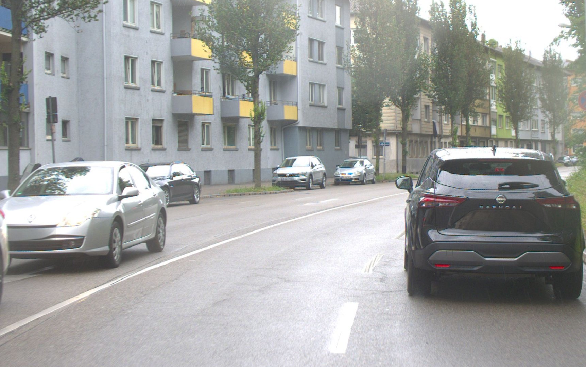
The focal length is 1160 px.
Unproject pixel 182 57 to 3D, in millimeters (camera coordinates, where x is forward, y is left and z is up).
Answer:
(55717, 5315, 6018)

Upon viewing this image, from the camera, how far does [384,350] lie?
9.38 metres

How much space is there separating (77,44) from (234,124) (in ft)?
47.2

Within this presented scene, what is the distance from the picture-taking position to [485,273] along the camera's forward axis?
443 inches

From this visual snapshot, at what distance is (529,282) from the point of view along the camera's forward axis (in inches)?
442

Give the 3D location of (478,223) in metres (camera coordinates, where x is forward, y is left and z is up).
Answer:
(11.35, -1.80, -0.38)

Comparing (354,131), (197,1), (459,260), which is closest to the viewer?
(459,260)

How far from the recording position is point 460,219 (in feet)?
37.4

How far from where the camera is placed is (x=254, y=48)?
5101 cm

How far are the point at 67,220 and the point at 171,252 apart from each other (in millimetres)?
3543

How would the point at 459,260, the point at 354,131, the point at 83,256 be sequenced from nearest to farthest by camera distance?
1. the point at 459,260
2. the point at 83,256
3. the point at 354,131

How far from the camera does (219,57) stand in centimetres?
5730

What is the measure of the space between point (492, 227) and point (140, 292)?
4140mm

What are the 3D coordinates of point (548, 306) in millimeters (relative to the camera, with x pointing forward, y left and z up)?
(11885, -2602, -1242)

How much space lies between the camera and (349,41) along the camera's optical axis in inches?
3047

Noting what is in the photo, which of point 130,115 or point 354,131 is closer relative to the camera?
point 130,115

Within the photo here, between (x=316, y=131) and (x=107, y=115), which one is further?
(x=316, y=131)

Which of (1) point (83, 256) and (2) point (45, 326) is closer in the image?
(2) point (45, 326)

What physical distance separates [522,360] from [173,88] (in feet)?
154

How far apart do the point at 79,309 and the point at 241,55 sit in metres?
40.2

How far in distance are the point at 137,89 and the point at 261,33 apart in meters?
6.03

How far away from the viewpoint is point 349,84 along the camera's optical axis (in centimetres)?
7736

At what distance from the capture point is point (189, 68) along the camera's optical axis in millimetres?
58389
